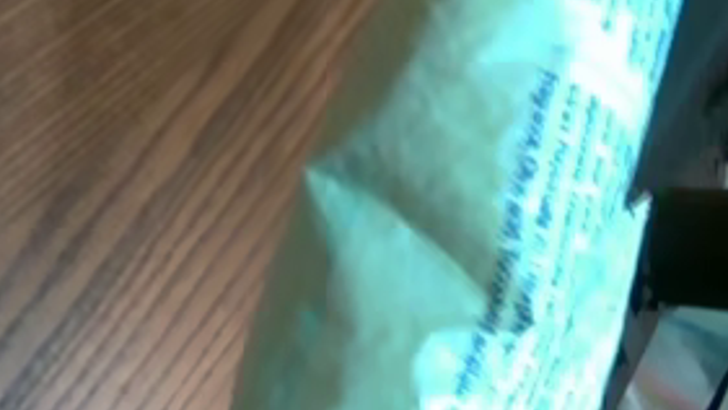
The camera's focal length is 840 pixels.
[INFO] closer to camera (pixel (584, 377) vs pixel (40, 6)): pixel (584, 377)
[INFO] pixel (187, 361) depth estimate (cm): 27
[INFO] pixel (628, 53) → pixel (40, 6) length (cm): 19
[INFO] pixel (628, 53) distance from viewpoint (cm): 8
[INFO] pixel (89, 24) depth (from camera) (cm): 24
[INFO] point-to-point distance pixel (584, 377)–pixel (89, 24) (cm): 20
